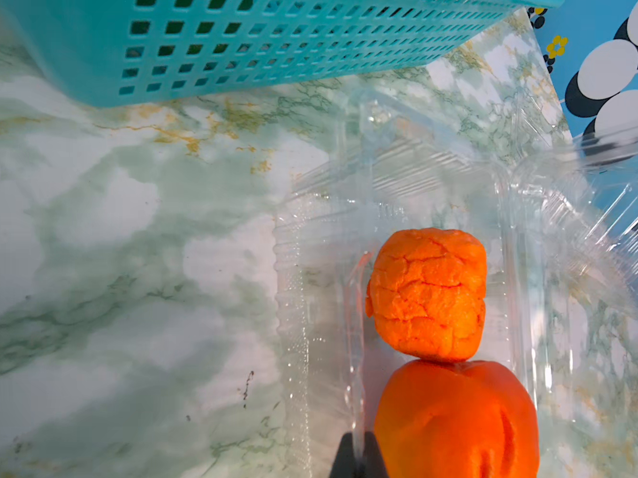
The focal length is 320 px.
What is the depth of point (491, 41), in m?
0.417
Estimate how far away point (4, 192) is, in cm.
12.0
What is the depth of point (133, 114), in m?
0.152
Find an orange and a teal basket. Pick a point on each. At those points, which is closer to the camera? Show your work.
Orange: pixel (427, 286), depth ≈ 14.6 cm
Teal basket: pixel (121, 52), depth ≈ 10.9 cm
Comparison: 10.9 < 14.6
Answer: teal basket
